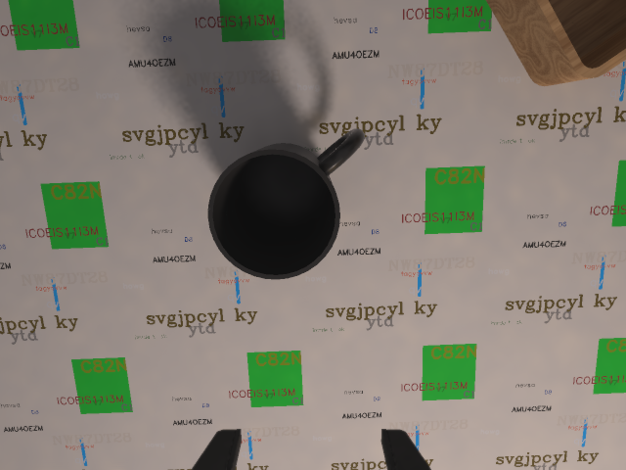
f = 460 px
What depth does the camera see the spot at (250, 96) at? (Unit: mm) Format: JSON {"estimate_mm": 369}
Is the spot at (298, 340) or the spot at (473, 34) the nearer one? Format: JSON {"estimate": "spot at (473, 34)"}
Checking: how far is the mug at (279, 208) from my camera right now? (Unit: mm) Format: JSON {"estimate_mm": 386}
camera to the spot at (60, 220) distance pls
(Unit: mm) Format: JSON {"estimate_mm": 391}
I want to know how far the spot at (153, 117) is from the camera. (Unit: mm) Format: JSON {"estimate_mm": 372}
What's the camera depth reading for the spot at (279, 339)? (Unit: mm) Format: JSON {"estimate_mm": 417}
From the camera, how far is the spot at (86, 44)? (Unit: mm) Format: JSON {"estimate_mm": 359}
How far is the mug at (279, 208) from the spot at (279, 339)? (Unit: mm) Format: JSON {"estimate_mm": 122}
